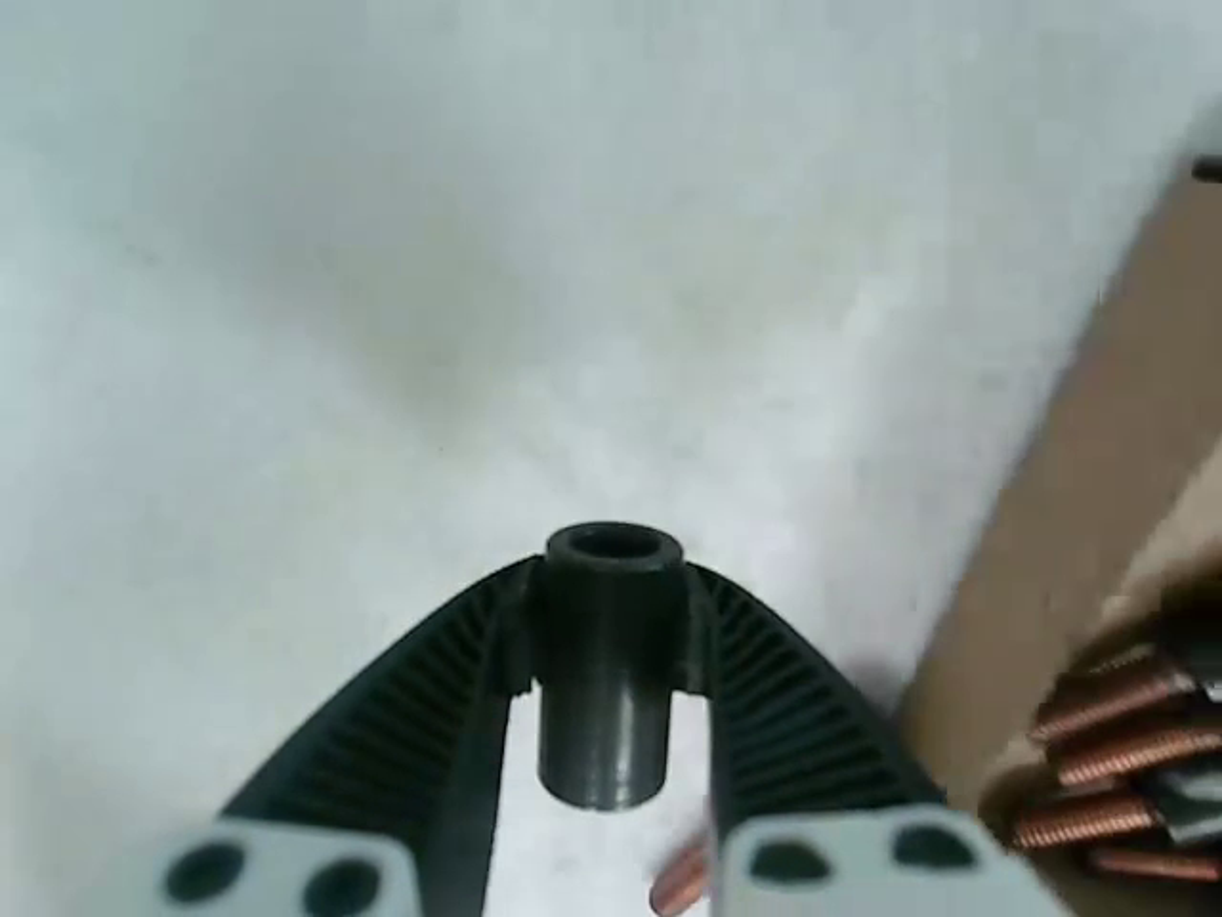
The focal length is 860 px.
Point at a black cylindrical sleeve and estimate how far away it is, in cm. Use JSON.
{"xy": [611, 669], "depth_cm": 11.7}
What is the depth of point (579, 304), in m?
0.15
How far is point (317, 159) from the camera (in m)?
0.14
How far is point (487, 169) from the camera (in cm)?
13.6
